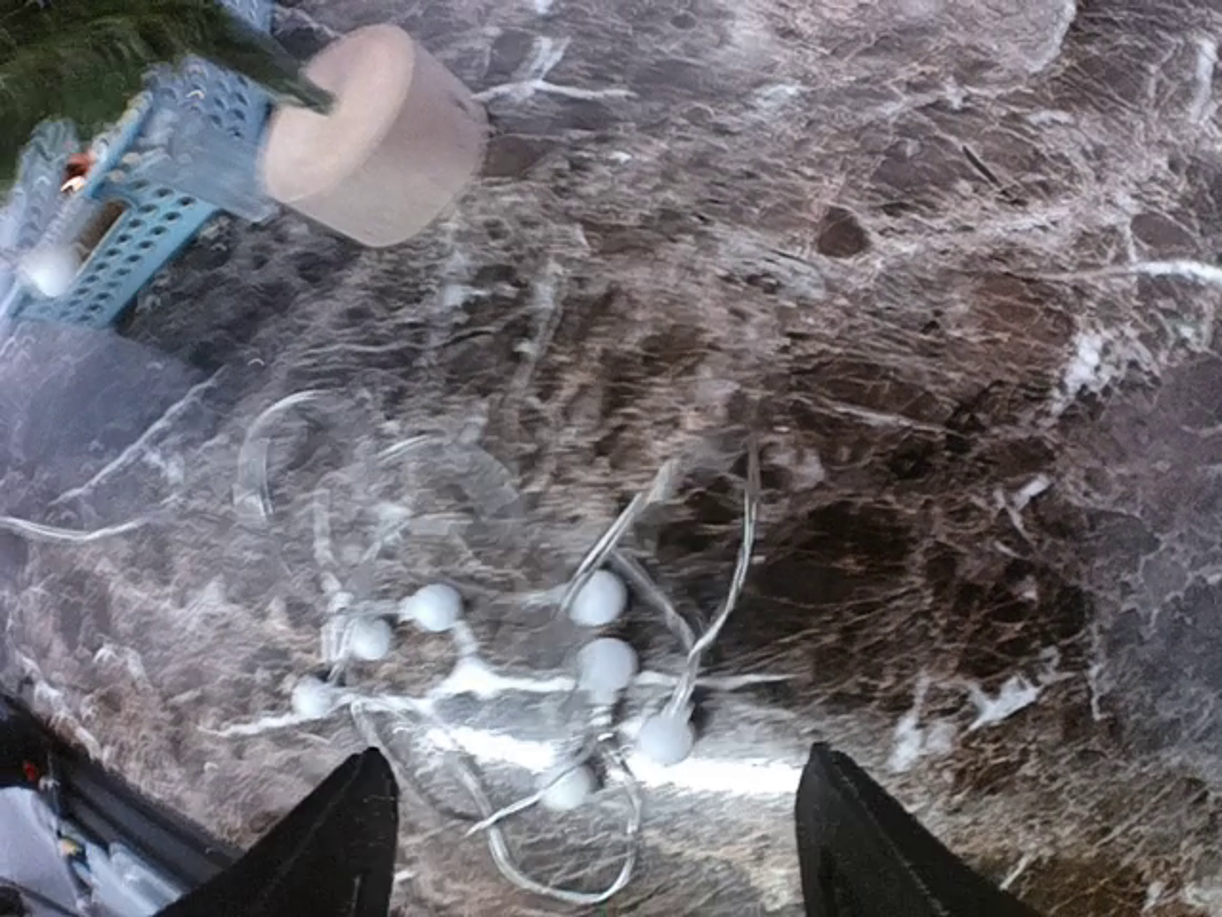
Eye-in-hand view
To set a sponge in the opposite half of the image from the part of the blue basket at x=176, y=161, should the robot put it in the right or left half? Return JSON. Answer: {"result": "right"}
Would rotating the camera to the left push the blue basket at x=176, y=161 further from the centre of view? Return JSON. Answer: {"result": "no"}
